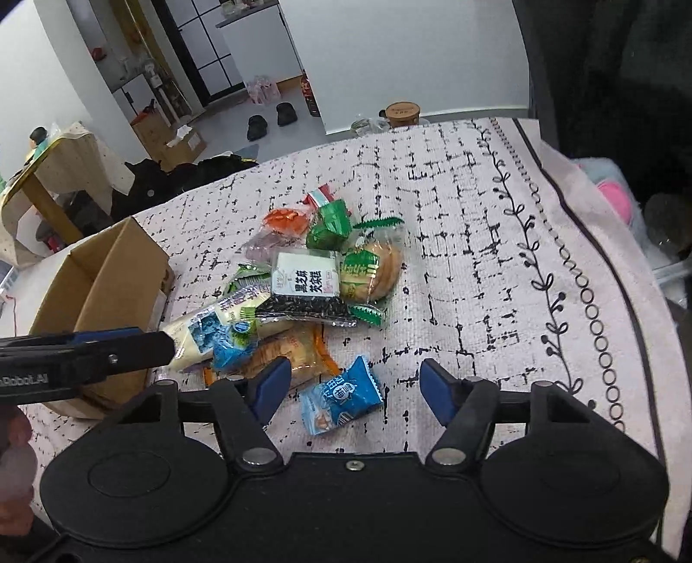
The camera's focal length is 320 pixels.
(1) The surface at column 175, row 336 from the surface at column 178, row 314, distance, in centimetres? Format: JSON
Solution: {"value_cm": 8.7}
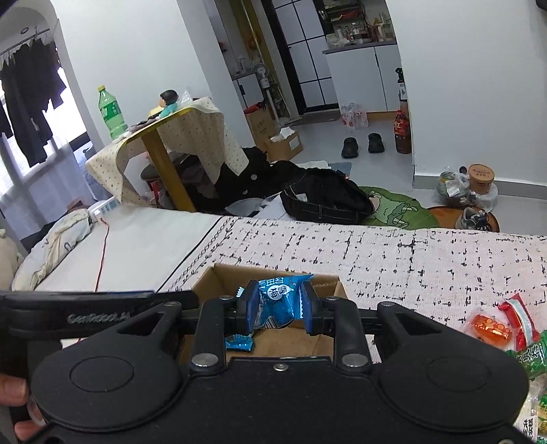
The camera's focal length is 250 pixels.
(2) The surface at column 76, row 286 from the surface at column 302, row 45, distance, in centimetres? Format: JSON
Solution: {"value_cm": 309.1}
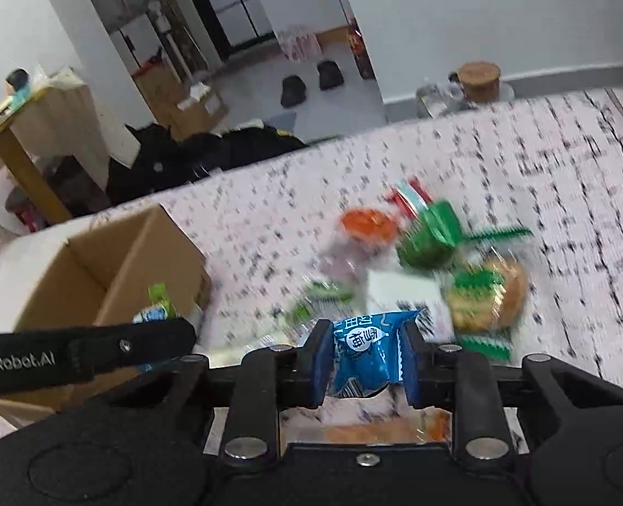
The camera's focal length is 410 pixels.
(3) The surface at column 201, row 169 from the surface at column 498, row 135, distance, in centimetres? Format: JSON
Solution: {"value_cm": 97.5}
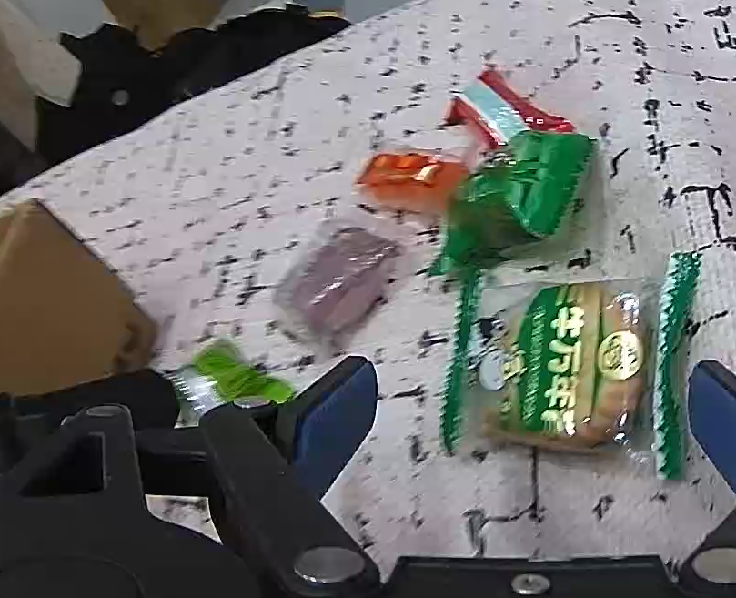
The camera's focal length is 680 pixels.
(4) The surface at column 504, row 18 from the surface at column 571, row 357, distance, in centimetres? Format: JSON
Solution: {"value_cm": 19.9}
